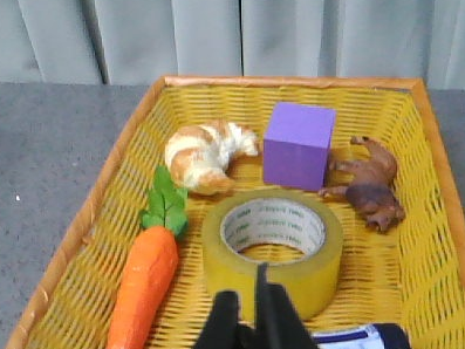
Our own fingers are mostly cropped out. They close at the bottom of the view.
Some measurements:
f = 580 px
Query: left/right distance from the fingertips to the yellow woven basket located at <412, 276>
Result: For the yellow woven basket located at <412, 276>: 0.128 metres to the right.
Query: Which way is the toy carrot, left or right of the gripper jaws?
Result: Left.
Query: How far do I need to slide sideways to line up with the tape?
Result: 0.025 metres to the right to line up with the tape.
Query: Is the yellow woven basket located at <412, 276> beyond where the jaws end up after a 0.2 metres advance along their pointing direction? True or false?
Result: true
